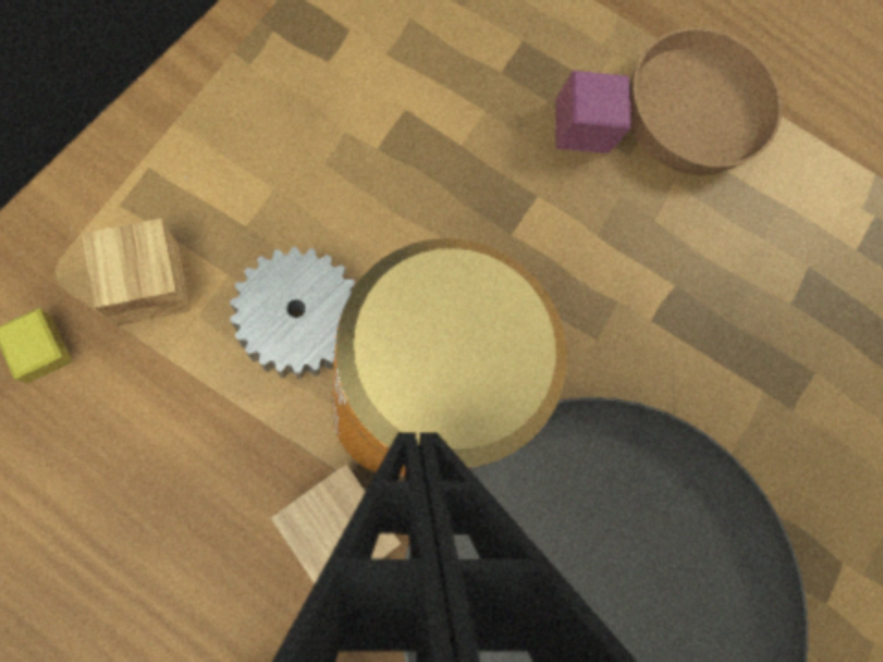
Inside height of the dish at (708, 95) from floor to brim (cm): 1.1
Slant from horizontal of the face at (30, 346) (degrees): 0
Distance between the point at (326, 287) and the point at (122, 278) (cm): 7.6
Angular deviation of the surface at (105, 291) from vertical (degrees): 90
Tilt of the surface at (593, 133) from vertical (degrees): 1
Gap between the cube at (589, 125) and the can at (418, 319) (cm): 11.5
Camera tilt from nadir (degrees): 16
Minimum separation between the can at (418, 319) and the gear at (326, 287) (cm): 0.4
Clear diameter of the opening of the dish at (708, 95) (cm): 6.8
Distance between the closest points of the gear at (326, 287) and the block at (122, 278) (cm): 1.9
